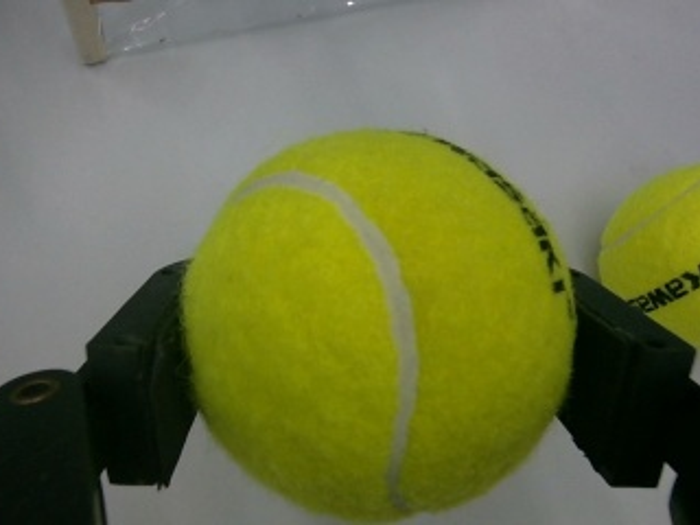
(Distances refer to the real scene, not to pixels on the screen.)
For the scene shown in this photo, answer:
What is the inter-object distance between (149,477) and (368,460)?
34mm

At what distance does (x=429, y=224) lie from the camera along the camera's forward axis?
0.206ft

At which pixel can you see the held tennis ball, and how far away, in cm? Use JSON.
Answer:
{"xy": [377, 322], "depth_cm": 6.0}

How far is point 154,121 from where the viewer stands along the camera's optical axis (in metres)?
0.197

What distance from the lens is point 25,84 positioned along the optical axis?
19.5 centimetres

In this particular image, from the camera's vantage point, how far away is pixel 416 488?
0.211 ft

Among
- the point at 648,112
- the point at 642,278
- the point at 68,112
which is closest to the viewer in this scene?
the point at 642,278

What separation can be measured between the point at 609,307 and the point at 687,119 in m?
0.203

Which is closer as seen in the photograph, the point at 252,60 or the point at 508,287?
the point at 508,287

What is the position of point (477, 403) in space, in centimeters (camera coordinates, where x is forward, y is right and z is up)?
(6.2, 1.6, -1.8)

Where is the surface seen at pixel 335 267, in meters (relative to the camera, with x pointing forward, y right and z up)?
(0.061, -0.002, -0.001)

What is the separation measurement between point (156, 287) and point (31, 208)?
0.445 feet

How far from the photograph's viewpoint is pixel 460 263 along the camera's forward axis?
6.2 centimetres

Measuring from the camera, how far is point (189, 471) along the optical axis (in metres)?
0.160

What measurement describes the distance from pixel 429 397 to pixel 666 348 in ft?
0.120

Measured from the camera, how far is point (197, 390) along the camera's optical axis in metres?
0.074

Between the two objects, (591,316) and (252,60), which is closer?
(591,316)

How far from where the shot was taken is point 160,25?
0.212 metres
